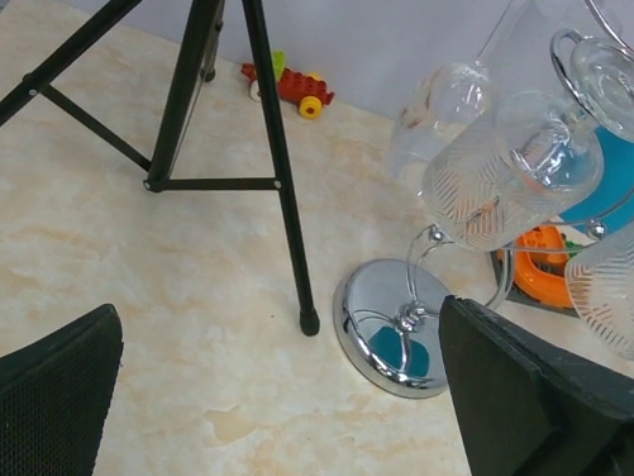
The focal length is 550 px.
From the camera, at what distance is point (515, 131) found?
26.8 centimetres

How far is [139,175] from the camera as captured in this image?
53.9 centimetres

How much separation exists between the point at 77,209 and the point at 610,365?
0.611 metres

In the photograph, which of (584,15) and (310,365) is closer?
(584,15)

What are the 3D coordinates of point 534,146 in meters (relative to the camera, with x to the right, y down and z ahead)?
(0.103, -0.043, 0.265)

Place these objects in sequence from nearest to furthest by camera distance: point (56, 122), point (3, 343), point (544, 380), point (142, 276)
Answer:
point (544, 380) < point (3, 343) < point (142, 276) < point (56, 122)

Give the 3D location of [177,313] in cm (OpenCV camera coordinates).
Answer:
(-12.2, 6.6, 47.0)

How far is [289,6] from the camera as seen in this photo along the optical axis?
648 mm

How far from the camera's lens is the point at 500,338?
11.4 centimetres

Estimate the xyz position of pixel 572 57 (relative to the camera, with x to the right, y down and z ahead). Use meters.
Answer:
(0.115, -0.081, 0.252)

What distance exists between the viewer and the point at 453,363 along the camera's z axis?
5.50 inches

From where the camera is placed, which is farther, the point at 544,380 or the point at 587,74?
the point at 587,74

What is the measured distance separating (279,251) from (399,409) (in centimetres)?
19.0

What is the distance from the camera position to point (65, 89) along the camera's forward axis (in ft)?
1.850

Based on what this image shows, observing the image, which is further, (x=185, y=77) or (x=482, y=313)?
(x=185, y=77)

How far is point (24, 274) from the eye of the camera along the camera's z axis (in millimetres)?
434

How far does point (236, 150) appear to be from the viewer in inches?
24.08

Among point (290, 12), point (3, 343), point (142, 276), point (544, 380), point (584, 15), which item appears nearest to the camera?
point (544, 380)

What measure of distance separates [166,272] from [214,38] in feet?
0.677

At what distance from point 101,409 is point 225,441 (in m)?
0.320

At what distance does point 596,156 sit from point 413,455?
0.319 m

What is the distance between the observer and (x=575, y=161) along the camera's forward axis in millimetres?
265

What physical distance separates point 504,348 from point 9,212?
1.534 feet
